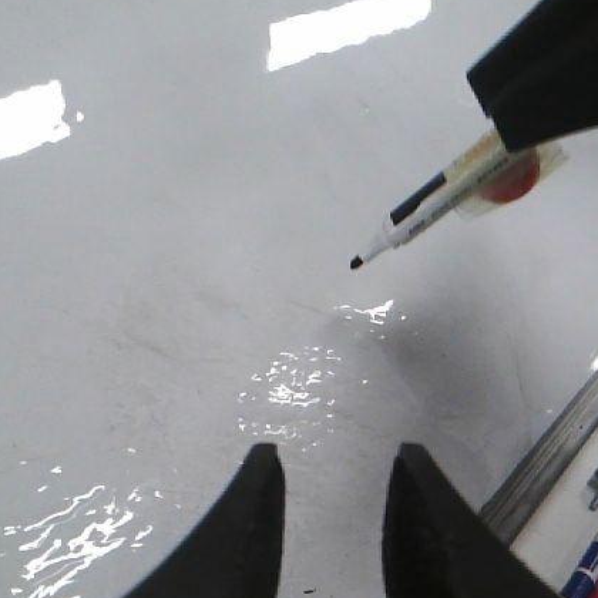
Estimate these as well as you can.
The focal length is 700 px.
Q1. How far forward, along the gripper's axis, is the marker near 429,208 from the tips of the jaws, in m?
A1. Approx. 0.187 m

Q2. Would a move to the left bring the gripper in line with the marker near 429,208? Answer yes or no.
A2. No

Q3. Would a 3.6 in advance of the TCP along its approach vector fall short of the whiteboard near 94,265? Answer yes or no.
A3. Yes

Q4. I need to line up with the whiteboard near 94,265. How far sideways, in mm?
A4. Left: 94 mm

